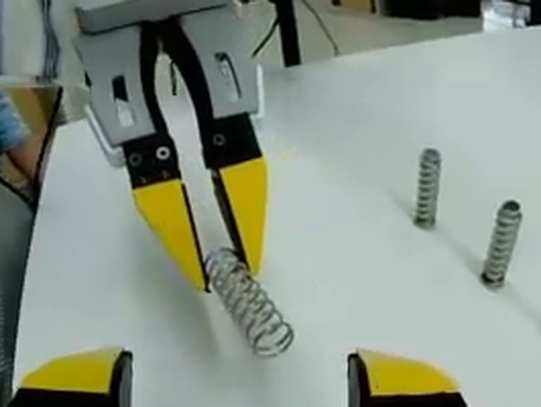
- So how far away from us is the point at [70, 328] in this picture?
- Estimated at 0.249 m.
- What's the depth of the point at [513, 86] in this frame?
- The camera is 0.523 m from the point at [513, 86].
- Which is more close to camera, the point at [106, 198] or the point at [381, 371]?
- The point at [381, 371] is the nearer one.
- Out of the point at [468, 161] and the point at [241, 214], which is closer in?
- The point at [241, 214].
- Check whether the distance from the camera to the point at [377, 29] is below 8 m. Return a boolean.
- true
